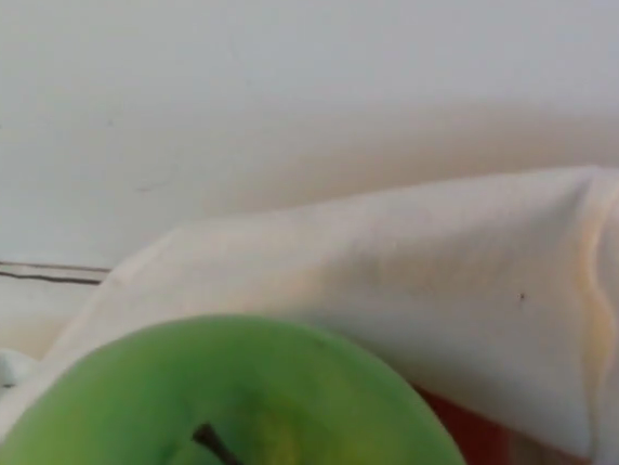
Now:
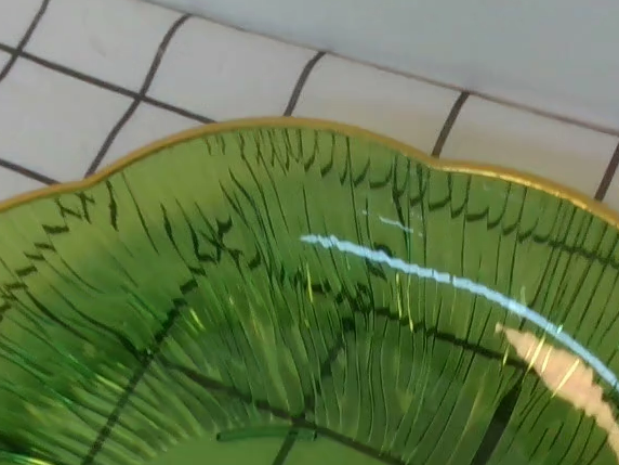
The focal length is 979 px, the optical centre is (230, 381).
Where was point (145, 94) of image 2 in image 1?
out of view
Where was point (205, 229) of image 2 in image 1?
out of view
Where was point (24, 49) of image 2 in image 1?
out of view
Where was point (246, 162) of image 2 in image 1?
out of view
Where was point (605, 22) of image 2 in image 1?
out of view
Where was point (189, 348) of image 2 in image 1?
out of view
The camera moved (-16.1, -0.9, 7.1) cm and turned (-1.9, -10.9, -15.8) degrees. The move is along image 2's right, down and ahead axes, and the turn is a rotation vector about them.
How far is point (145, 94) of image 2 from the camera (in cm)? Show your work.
In image 1: out of view, so can't triangulate
Estimated depth ≈ 31.2 cm
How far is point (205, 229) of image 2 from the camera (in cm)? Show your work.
In image 1: out of view, so can't triangulate
Estimated depth ≈ 27.7 cm
